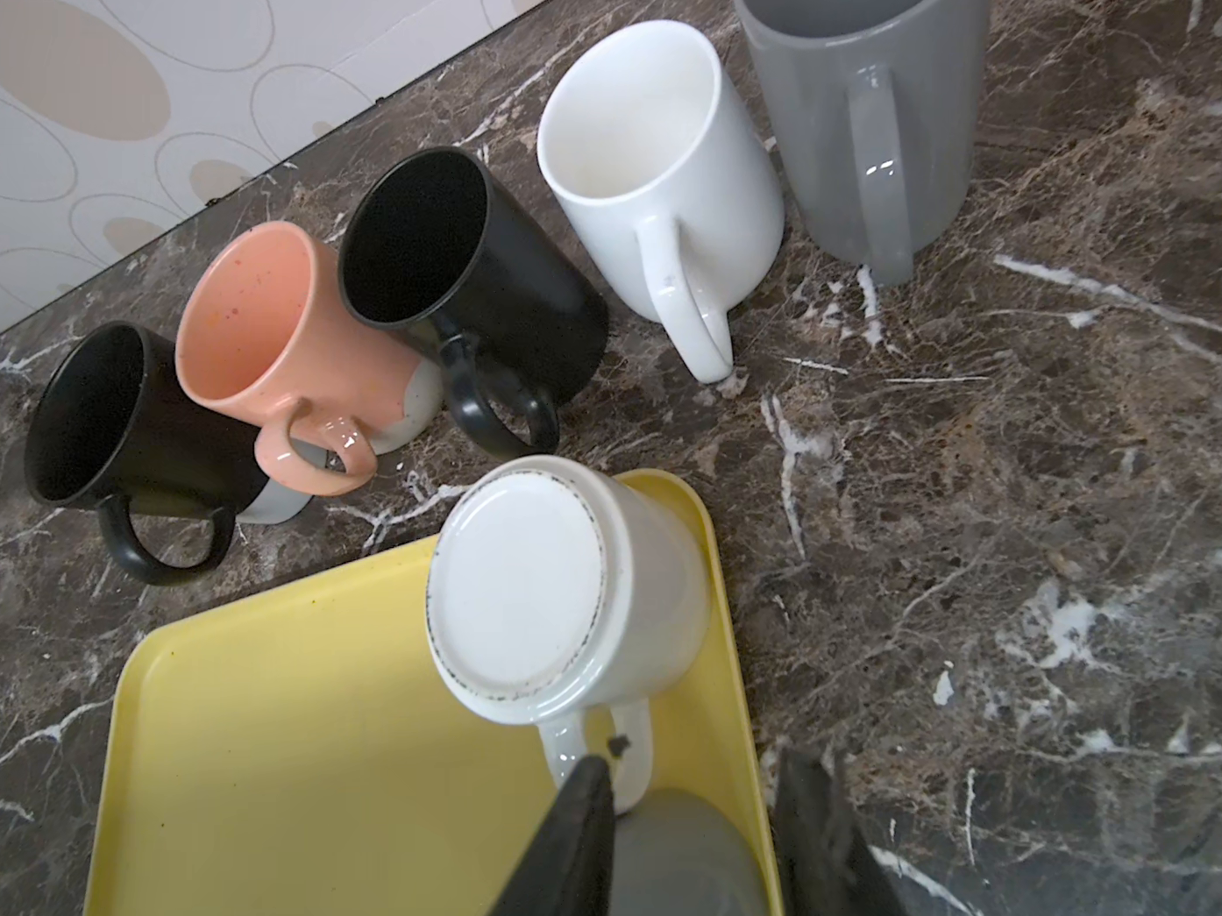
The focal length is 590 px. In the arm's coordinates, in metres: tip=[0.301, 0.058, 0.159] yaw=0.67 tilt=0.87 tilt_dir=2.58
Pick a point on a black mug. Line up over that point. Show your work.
Black mug: at (425, 264)
Where the gripper would land: (831, 715)
Offset right in the image ≈ -0.169 m
Offset up in the image ≈ 0.190 m
Image right, in the arm's axes = (cos(yaw), sin(yaw)) = (cos(0.67), sin(0.67)) = (0.784, 0.621)
Image up, in the arm's axes = (-sin(yaw), cos(yaw)) = (-0.621, 0.784)
Move = offset right × image right + offset up × image up = -0.169 × (0.784, 0.621) + 0.190 × (-0.621, 0.784) = (-0.250, 0.044) m
Goal = tip + move = (0.301, 0.058) + (-0.250, 0.044) = (0.051, 0.102) m
Length of the move = √((-0.250)² + 0.044²) = 0.254 m
Lined up already (within 0.02 m)? 0.254 ≥ 0.02, so no
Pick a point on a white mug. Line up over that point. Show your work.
White mug: at (629, 198)
Where the gripper would land: (831, 715)
Offset right in the image ≈ -0.046 m
Offset up in the image ≈ 0.170 m
Image right, in the arm's axes = (cos(yaw), sin(yaw)) = (cos(0.67), sin(0.67)) = (0.784, 0.621)
Image up, in the arm's axes = (-sin(yaw), cos(yaw)) = (-0.621, 0.784)
Move = offset right × image right + offset up × image up = -0.046 × (0.784, 0.621) + 0.170 × (-0.621, 0.784) = (-0.142, 0.105) m
Goal = tip + move = (0.301, 0.058) + (-0.142, 0.105) = (0.159, 0.163) m
Length of the move = √((-0.142)² + 0.105²) = 0.177 m
Lined up already (within 0.02 m)? 0.177 ≥ 0.02, so no
